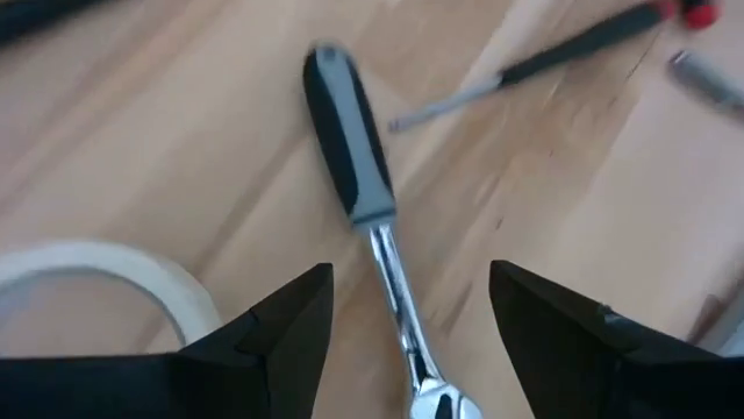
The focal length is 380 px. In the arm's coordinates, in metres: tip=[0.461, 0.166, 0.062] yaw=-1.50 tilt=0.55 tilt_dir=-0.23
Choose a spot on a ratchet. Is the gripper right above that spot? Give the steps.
Ratchet: at (371, 210)
Going straight down, the gripper lands at: (381, 274)
Offset right in the image ≈ -0.004 m
Offset up in the image ≈ 0.025 m
Image right, in the arm's axes = (cos(yaw), sin(yaw)) = (cos(-1.50), sin(-1.50)) = (0.071, -0.997)
Image up, in the arm's axes = (-sin(yaw), cos(yaw)) = (0.997, 0.071)
Move = offset right × image right + offset up × image up = -0.004 × (0.071, -0.997) + 0.025 × (0.997, 0.071) = (0.025, 0.006) m
Target = tip + move = (0.461, 0.166) + (0.025, 0.006) = (0.486, 0.172) m
Distance to move = √(0.025² + 0.006²) = 0.026 m
Lined up (within 0.02 m)? 0.026 ≥ 0.02, so no
